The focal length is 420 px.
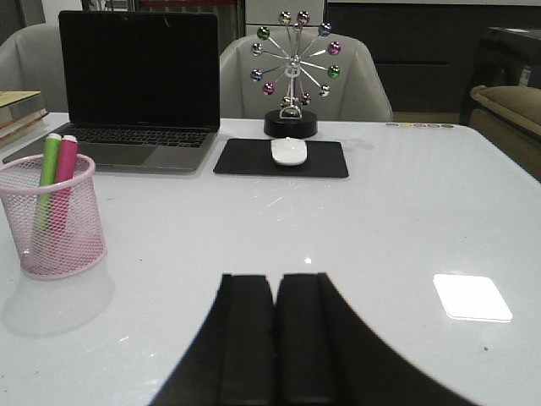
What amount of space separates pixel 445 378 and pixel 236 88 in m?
0.849

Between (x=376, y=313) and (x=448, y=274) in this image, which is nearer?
(x=376, y=313)

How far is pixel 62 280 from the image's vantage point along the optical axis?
40.5cm

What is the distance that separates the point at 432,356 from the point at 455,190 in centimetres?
32.4

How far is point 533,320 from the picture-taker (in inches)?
14.20

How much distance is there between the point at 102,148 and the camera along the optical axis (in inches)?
27.58

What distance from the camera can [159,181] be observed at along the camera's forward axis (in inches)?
23.99

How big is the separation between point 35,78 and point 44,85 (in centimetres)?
2.9

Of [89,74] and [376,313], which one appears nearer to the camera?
[376,313]

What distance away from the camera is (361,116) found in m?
0.955

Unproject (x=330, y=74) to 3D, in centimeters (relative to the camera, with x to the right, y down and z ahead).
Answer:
(11.8, -22.2, 77.9)

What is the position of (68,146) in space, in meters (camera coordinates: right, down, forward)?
(-0.201, -0.047, 0.422)

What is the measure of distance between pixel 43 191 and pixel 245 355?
0.338 meters

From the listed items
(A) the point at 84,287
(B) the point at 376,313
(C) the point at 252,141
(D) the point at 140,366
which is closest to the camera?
(D) the point at 140,366

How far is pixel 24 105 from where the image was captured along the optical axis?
768mm

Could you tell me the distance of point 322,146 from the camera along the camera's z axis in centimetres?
74.5

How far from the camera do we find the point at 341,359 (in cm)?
7.9

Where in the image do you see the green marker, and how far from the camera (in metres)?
(48, 177), 0.418 metres
